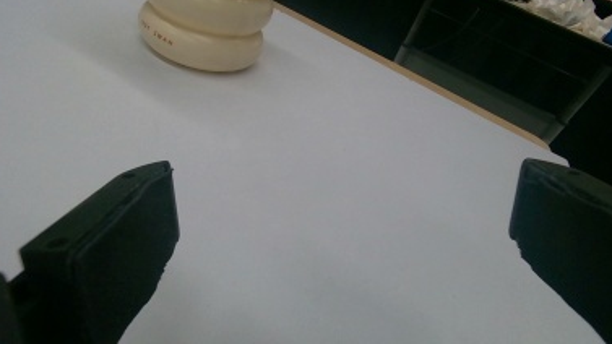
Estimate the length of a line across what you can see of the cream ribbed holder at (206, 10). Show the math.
True span ≈ 10.2 cm
Edge pixels: (140, 12), (271, 12)
Span in pixels = 271 − 140 = 131 px
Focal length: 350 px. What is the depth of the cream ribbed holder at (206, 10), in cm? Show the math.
Depth = focal length × true span ÷ span in pixels = 350 × 10.2 ÷ 131 = 27.3 cm
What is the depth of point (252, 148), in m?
0.232
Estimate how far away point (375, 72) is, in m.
0.425
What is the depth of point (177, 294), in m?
0.143
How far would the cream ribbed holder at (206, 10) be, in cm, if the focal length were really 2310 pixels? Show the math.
Depth = focal length × true span ÷ span in pixels = 2310 × 10.2 ÷ 131 = 179.9 cm
